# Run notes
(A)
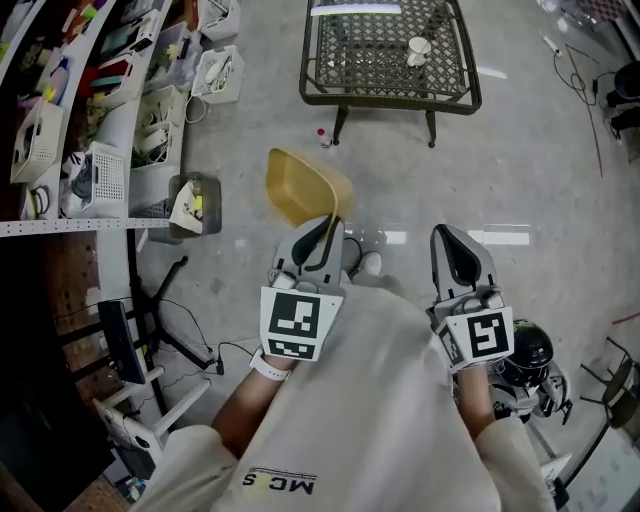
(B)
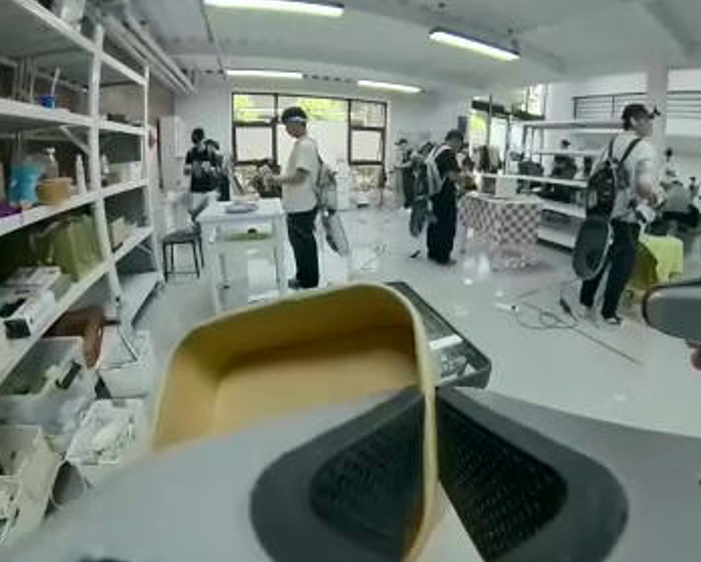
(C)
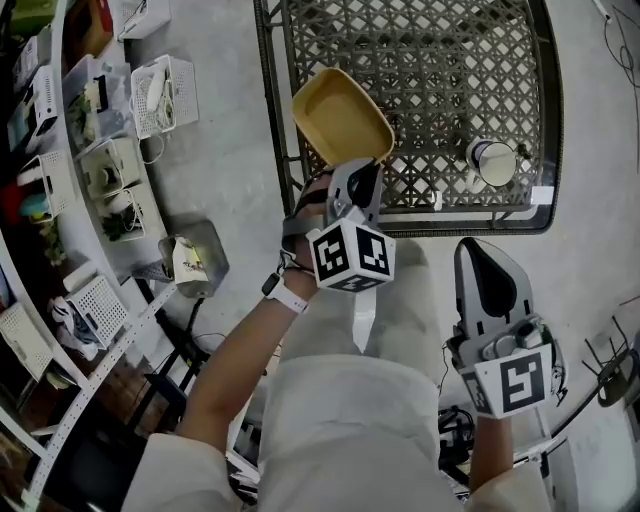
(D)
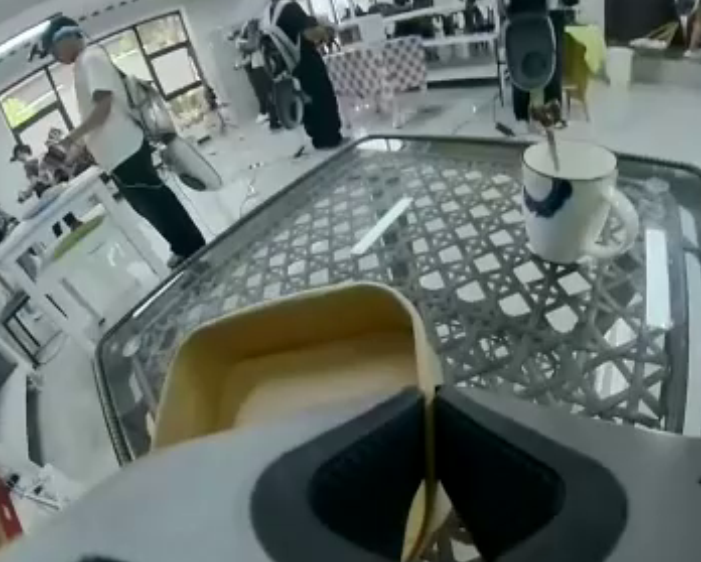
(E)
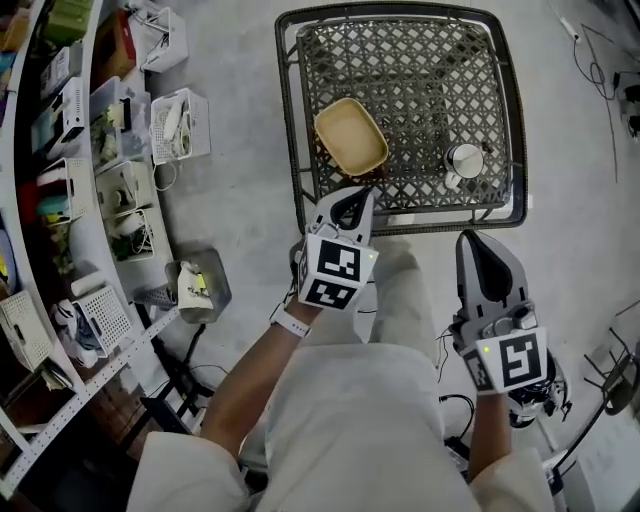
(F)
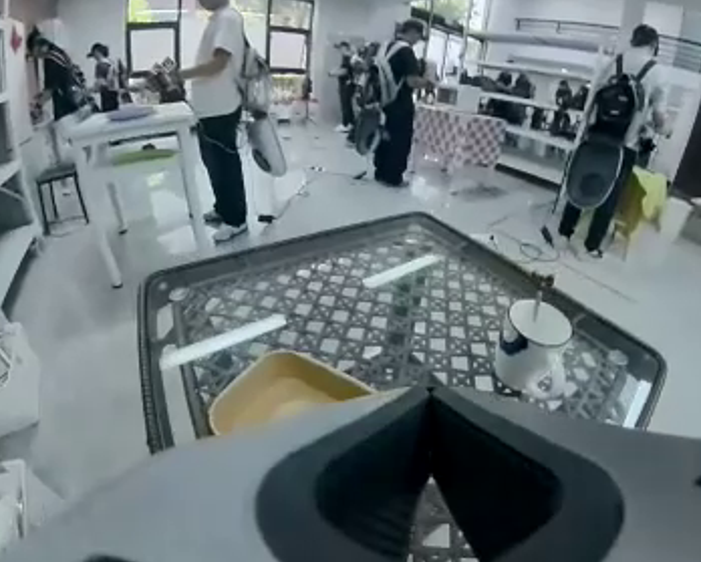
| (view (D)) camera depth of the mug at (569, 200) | 0.18 m |
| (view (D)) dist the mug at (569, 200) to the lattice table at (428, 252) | 0.16 m |
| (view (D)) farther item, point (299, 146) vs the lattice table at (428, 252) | point (299, 146) |
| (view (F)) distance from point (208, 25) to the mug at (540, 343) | 1.98 m |
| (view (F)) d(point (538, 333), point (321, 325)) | 0.29 m |
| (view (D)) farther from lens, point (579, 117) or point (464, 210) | point (579, 117) |
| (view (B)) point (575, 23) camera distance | 1.98 m |
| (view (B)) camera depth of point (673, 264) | 1.51 m |
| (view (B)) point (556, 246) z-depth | 3.89 m |
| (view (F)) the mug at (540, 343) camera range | 0.27 m |
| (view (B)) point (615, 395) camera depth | 1.27 m |
